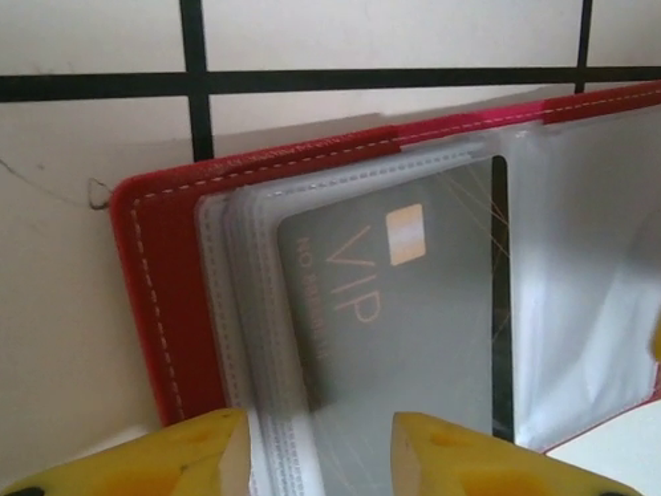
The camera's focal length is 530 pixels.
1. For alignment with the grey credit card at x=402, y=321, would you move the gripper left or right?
Right.
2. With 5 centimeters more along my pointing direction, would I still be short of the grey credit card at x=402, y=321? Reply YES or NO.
NO
